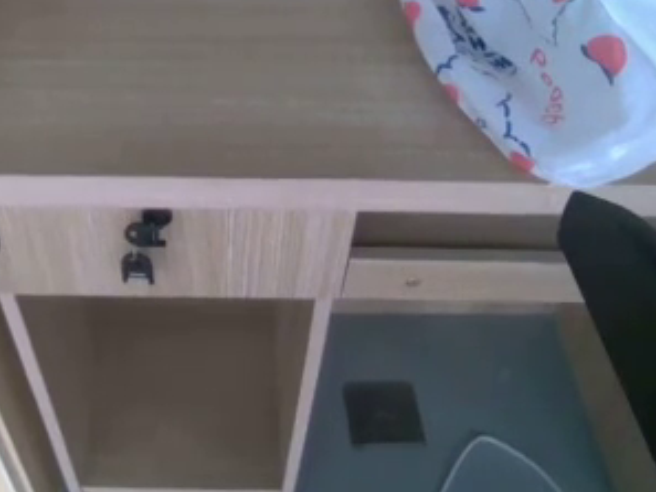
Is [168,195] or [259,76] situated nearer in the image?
[168,195]

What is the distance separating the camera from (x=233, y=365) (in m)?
0.99

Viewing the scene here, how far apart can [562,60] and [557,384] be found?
32.55 inches

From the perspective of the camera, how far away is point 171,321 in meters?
1.02

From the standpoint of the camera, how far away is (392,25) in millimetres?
597

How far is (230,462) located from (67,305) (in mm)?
311

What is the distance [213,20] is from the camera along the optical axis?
57.2 cm

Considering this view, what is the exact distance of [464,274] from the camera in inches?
22.75

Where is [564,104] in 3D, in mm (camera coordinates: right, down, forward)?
(138, -84, 461)

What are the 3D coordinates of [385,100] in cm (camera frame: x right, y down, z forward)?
(3.9, -10.4, 53.4)

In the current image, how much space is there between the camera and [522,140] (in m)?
0.47

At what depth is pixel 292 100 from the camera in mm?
521

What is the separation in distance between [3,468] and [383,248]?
47.5 cm

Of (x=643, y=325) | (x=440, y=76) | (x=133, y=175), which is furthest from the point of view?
(x=440, y=76)

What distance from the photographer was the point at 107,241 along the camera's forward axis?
498 mm

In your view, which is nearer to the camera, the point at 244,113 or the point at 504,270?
the point at 244,113

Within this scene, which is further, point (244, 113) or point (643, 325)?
point (244, 113)

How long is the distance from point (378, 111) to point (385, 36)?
0.09 meters

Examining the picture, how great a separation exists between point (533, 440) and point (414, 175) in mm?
756

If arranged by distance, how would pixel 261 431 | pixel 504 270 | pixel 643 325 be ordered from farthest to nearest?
pixel 261 431 > pixel 504 270 > pixel 643 325

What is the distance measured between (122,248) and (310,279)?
146 millimetres

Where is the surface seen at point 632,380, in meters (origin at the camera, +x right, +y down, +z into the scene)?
(0.044, 0.020, 0.116)

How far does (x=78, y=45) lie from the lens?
531 millimetres
